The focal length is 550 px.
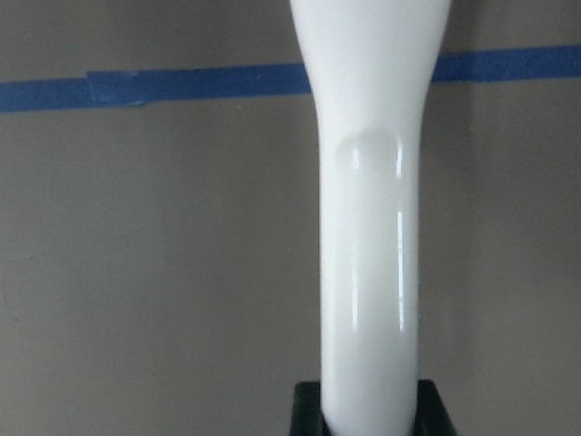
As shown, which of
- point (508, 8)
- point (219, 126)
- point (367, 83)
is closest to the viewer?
point (367, 83)

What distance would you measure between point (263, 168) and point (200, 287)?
0.178ft

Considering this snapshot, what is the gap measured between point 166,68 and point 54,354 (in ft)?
0.418

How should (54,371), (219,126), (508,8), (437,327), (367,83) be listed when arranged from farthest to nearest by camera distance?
(54,371), (437,327), (219,126), (508,8), (367,83)

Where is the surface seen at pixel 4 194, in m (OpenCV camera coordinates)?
(-0.101, -0.008, 0.201)

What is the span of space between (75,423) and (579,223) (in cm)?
22.0

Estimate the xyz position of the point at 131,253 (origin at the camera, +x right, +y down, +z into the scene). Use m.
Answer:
(-0.058, 0.013, 0.207)

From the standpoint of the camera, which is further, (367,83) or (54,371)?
(54,371)

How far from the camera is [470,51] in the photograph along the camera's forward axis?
6.59 inches

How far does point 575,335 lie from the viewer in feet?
0.676

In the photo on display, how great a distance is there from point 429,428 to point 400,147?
0.220ft

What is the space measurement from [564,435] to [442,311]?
0.084 meters

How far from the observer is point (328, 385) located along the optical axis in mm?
131

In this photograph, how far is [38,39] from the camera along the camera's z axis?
17.8cm

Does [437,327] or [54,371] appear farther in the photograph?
[54,371]

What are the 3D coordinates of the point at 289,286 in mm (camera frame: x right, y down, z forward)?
(0, 26, 207)

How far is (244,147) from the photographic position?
0.611 feet

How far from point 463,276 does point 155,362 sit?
12.7cm

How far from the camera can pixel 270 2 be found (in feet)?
0.547

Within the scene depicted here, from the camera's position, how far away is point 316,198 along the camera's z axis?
0.192m

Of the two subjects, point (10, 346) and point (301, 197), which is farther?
point (10, 346)

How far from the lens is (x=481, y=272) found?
0.198 meters

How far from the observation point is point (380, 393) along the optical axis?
126 millimetres
